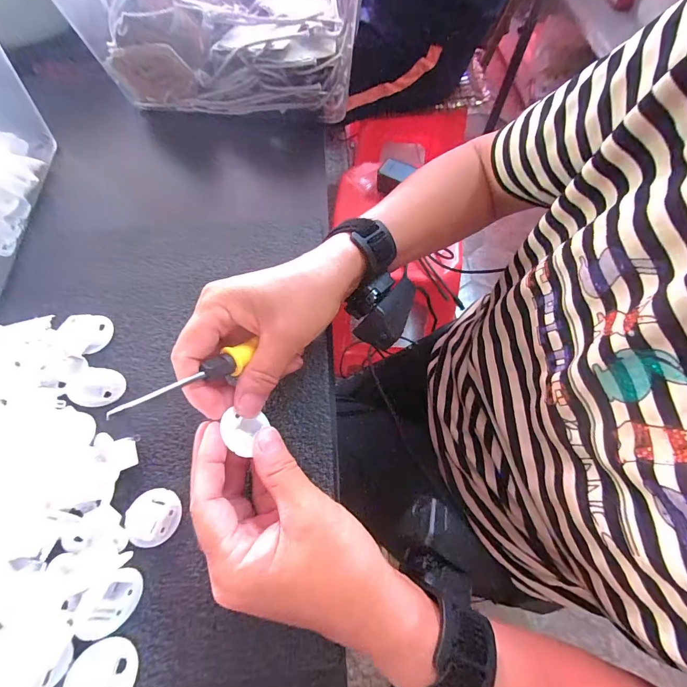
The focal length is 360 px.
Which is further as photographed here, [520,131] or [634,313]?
[520,131]

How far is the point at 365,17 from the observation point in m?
0.68

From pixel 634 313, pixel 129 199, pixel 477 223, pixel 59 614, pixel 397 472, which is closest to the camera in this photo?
pixel 634 313

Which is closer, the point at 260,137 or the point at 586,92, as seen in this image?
the point at 586,92

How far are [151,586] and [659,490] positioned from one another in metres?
0.29

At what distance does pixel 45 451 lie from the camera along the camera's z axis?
0.26m

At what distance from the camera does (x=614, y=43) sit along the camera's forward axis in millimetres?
1067

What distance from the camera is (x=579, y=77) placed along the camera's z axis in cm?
23.1

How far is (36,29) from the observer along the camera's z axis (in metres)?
0.43

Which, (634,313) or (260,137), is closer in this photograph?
(634,313)

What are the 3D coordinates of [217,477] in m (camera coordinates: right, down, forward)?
(-0.068, 0.072, 0.207)

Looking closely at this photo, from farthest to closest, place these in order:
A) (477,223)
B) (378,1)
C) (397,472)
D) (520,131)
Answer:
1. (378,1)
2. (397,472)
3. (477,223)
4. (520,131)

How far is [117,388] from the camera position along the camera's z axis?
280 mm

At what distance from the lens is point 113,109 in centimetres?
40.8

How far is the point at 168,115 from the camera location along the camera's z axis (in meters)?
0.42

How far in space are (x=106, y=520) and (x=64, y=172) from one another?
38.4cm

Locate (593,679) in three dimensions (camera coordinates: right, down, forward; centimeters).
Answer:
(14.7, 19.6, 21.3)

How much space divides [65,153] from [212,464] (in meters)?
0.41

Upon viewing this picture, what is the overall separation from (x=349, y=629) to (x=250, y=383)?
13.6cm

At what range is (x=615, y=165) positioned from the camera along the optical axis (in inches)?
8.27

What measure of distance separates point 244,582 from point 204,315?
0.14 metres

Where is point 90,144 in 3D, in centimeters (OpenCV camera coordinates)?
(-28.4, -22.6, 41.3)

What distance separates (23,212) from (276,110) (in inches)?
10.68
